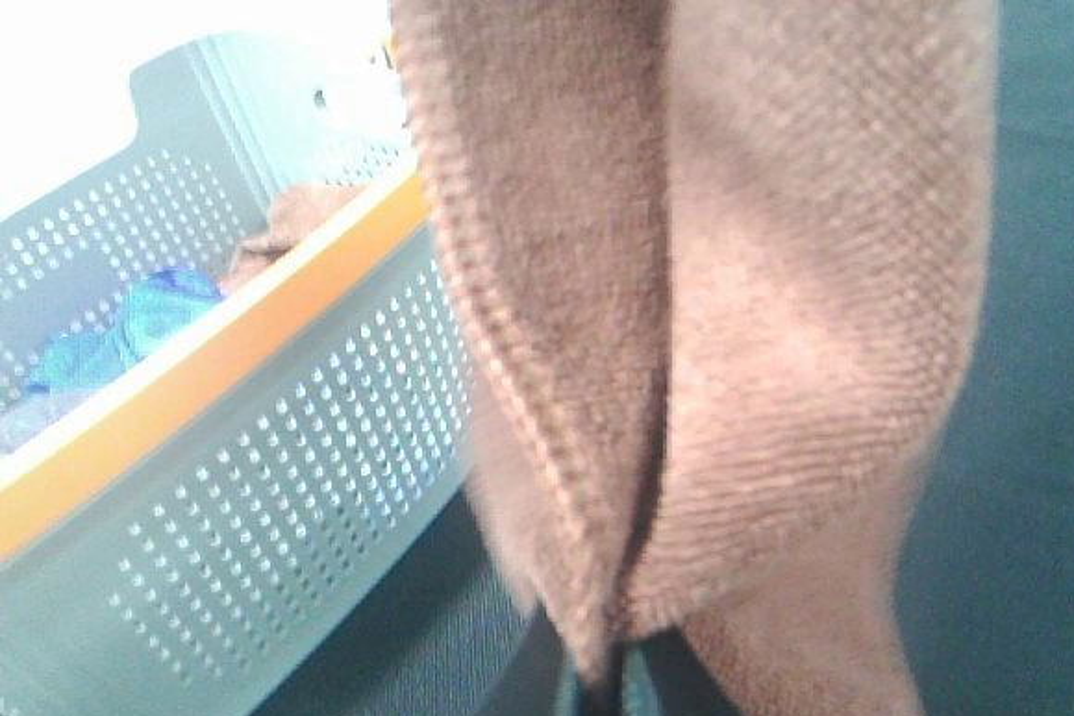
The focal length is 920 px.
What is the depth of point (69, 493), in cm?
31.3
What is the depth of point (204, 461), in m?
0.359
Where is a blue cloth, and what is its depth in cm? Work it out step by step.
Position in the image: (171, 296)
Edge pixels: (33, 393), (206, 276)
Apparent span = √((206 − 33)² + (393 − 276)²) = 209 px
Real span ≈ 12.5 cm
Distance from the camera = focal length × real span ÷ apparent span = 920 × 12.5 ÷ 209 = 55.0 cm
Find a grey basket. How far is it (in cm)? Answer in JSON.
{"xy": [182, 591], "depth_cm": 37.8}
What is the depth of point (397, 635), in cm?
45.4
